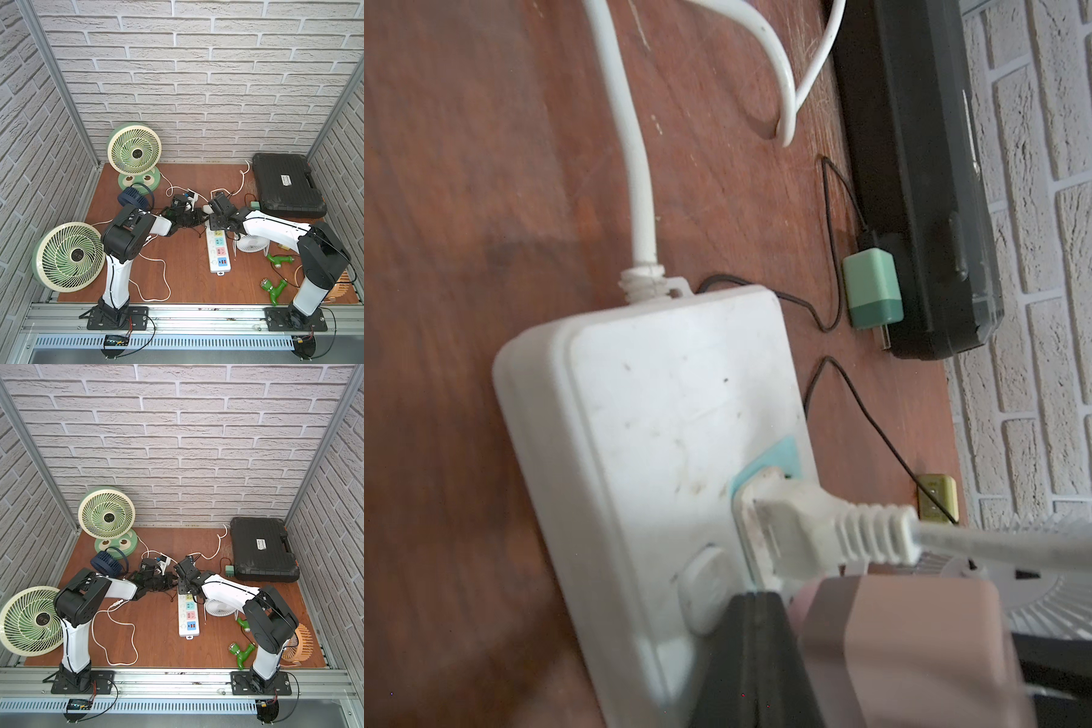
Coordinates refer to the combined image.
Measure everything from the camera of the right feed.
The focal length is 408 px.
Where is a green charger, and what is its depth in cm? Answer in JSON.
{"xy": [871, 286], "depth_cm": 25.8}
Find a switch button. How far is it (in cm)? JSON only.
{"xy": [704, 585], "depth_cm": 9.2}
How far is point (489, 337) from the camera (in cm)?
8.4
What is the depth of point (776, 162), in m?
0.200
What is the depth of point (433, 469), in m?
0.075
